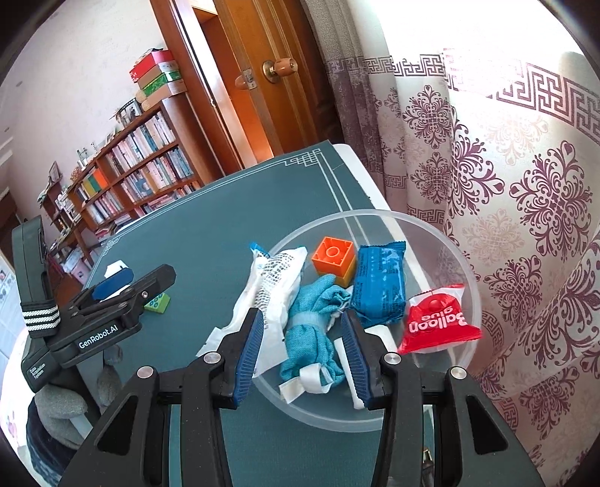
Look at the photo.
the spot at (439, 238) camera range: 203 millimetres.
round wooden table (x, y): Round wooden table not visible.
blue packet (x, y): (379, 288)
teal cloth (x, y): (315, 333)
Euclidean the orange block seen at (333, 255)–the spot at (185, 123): 1306 millimetres.
